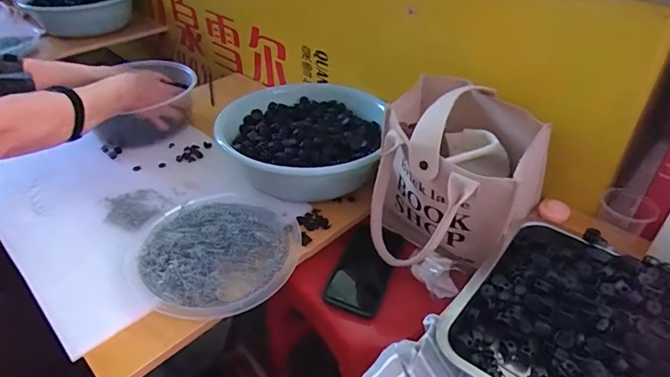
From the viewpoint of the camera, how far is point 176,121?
0.876 metres

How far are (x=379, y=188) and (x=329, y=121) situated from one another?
233 millimetres

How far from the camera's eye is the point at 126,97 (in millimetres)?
784

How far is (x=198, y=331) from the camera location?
22.00 inches

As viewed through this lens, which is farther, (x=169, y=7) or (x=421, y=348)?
(x=169, y=7)

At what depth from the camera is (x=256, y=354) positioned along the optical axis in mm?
802

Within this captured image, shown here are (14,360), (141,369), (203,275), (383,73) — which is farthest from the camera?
(383,73)

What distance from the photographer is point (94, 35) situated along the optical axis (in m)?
1.208

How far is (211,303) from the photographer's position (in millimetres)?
564

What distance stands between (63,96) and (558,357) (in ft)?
2.260

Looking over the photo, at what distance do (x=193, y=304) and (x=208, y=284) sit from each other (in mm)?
31

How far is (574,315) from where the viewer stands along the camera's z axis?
46.6 cm

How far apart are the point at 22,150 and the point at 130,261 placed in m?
0.205

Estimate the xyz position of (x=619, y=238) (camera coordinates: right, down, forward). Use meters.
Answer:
(0.367, 0.065, 0.587)

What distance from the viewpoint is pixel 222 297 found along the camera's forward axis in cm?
57.5

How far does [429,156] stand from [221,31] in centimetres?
76.0

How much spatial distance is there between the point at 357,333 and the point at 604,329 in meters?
0.289

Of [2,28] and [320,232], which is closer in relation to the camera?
[320,232]

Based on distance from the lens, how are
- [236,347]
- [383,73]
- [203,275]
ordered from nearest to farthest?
[203,275] < [236,347] < [383,73]

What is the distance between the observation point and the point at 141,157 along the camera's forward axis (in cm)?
81.3

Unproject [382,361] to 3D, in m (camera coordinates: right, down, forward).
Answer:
(0.048, 0.175, 0.459)

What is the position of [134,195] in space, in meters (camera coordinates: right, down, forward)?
(-0.327, 0.012, 0.740)

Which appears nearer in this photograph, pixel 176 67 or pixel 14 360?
pixel 14 360
